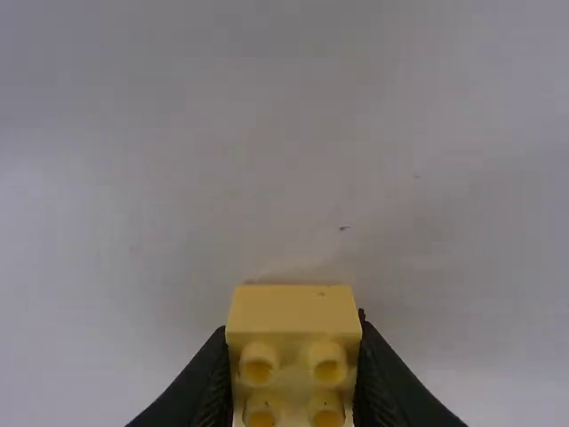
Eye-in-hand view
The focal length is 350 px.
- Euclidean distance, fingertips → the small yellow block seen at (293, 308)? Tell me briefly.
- Straight-line range from the fingertips to the small yellow block seen at (293, 308): 0.5 inches.
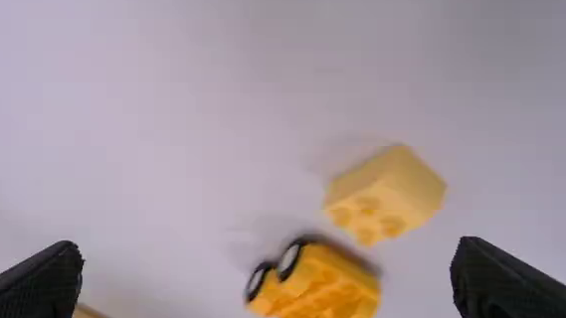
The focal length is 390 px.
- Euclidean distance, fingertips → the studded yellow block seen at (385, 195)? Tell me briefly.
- Straight-line range from the fingertips to the studded yellow block seen at (385, 195): 3.2 inches.
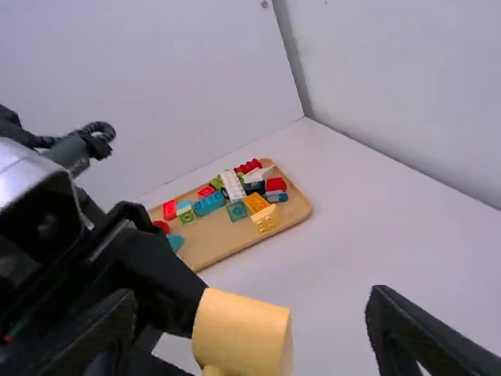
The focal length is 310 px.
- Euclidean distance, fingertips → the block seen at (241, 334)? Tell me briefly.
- Straight-line range from the fingertips to the block seen at (241, 334): 0.5 inches.
